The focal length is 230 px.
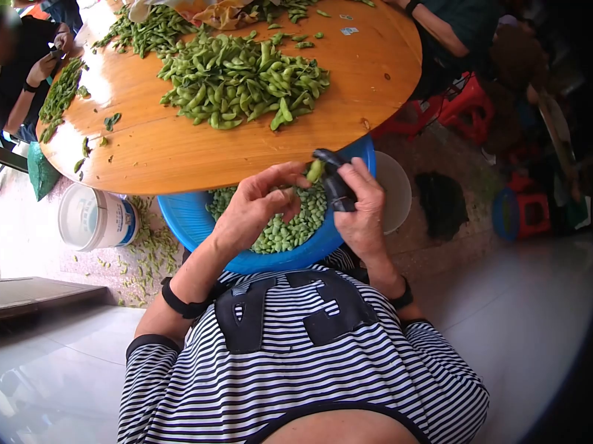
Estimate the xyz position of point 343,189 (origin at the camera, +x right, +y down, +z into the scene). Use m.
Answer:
(0.057, -0.039, 0.271)

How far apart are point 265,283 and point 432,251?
1201 mm

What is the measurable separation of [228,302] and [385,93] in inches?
17.17

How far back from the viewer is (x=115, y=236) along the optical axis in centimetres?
74.4

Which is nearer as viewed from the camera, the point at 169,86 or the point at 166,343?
the point at 166,343

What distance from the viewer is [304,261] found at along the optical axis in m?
0.36

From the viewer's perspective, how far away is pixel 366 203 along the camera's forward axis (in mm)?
254

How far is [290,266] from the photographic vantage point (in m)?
0.35

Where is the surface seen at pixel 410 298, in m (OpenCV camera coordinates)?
(0.187, 0.123, 0.320)

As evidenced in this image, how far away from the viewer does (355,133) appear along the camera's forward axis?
344mm

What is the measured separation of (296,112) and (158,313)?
372 millimetres

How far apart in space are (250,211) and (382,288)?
214 mm

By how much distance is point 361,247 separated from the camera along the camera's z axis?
271 mm

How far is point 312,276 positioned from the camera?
310mm

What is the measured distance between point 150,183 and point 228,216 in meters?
0.16

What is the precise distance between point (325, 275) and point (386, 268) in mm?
86

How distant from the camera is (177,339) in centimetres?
27.1

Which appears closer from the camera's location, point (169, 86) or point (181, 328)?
point (181, 328)

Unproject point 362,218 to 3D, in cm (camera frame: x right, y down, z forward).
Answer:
(7.7, -0.3, 25.8)

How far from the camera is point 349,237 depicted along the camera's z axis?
268mm
